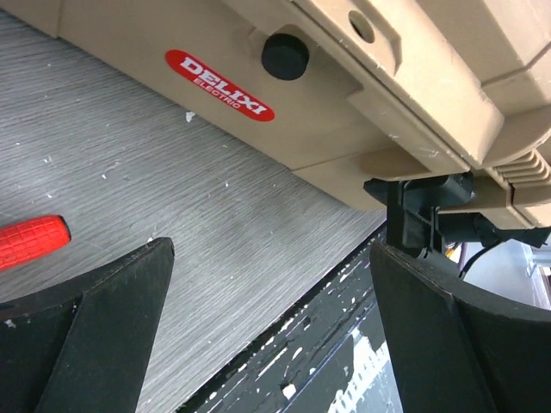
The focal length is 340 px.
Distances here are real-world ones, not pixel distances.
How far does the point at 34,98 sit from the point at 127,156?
0.209 feet

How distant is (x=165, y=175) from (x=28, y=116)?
0.299 feet

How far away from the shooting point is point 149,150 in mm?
250

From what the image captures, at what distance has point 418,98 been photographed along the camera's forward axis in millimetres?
137

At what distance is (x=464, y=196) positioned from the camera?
20.6 centimetres

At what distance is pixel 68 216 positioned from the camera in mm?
216

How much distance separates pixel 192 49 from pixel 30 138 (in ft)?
0.385

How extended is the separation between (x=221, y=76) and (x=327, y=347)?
0.269m

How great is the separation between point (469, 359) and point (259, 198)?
24.1 cm

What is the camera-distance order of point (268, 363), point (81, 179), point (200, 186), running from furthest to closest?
point (268, 363), point (200, 186), point (81, 179)

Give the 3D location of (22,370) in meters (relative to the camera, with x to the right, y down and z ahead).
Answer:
(-0.047, 0.030, 0.062)

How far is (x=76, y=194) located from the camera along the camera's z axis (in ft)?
0.720

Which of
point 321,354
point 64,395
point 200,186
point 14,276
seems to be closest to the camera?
point 64,395

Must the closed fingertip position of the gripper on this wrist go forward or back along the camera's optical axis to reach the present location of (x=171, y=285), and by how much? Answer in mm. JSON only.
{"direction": "forward", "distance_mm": 102}

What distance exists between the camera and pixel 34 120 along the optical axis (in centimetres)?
20.9

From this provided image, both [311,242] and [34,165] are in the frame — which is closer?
[34,165]

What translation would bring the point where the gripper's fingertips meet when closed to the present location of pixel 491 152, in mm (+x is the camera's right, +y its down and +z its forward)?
(107, -44, 13)

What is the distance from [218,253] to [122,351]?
17.6 centimetres

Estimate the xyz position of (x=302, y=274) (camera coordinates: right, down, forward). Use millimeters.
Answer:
(26, 64, 326)

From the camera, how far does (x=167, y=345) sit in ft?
0.804

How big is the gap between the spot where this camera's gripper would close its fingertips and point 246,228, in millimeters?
146

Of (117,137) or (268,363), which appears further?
(268,363)

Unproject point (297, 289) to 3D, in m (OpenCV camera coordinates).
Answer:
(0.021, 0.077, 0.321)

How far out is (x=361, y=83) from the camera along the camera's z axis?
137 millimetres

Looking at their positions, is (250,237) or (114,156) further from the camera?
(250,237)

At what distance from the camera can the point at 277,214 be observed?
1.032 ft

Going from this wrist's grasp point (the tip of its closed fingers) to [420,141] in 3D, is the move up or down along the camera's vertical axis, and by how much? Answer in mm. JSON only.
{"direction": "up", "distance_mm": 49}
